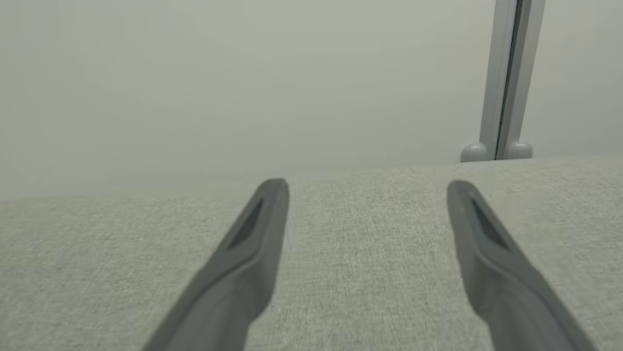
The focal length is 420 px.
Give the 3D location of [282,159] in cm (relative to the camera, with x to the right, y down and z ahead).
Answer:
(-3.8, -2.4, 62.3)

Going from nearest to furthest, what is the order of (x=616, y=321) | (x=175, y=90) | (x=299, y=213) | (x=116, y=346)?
(x=616, y=321), (x=116, y=346), (x=299, y=213), (x=175, y=90)

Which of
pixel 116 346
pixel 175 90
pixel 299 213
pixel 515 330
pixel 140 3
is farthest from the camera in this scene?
pixel 175 90

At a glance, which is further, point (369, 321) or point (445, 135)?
point (445, 135)

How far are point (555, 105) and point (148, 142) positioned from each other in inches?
23.04

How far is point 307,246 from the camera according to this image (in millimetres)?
233

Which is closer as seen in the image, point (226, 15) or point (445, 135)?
point (226, 15)

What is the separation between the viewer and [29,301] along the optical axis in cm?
22.2

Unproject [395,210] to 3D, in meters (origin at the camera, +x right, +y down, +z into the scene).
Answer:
(0.053, 0.022, 0.257)

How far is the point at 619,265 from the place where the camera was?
184 millimetres

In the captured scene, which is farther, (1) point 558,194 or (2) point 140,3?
(2) point 140,3

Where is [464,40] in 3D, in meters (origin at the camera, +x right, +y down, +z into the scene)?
(0.203, -0.179, 0.523)

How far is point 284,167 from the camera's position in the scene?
0.626m

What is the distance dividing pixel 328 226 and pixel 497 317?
0.177 metres

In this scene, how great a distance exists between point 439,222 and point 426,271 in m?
0.046

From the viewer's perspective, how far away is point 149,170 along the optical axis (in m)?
0.642

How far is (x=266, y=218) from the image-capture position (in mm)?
93

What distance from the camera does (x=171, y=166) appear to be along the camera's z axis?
638 millimetres

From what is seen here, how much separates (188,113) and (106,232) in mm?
345

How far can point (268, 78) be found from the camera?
56.5 centimetres

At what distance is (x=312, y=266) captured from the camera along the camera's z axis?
8.54 inches

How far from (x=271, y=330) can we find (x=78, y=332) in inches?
3.37
